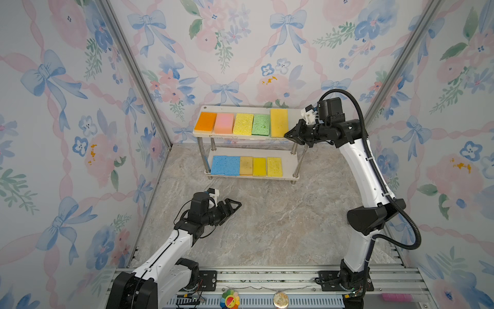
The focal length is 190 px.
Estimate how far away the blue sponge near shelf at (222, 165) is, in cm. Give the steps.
Edges: (211, 165), (233, 165)
True span ≈ 11.7 cm
Span in pixels = 233 - 211 = 22 px
Distance = focal length × true span / span in pixels = 190 × 11.7 / 22 = 101.0 cm
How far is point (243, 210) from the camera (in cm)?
95.2
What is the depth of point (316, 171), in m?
1.10
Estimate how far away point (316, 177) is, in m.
1.08
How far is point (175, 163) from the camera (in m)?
1.14
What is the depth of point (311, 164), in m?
1.13
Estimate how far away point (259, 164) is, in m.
1.03
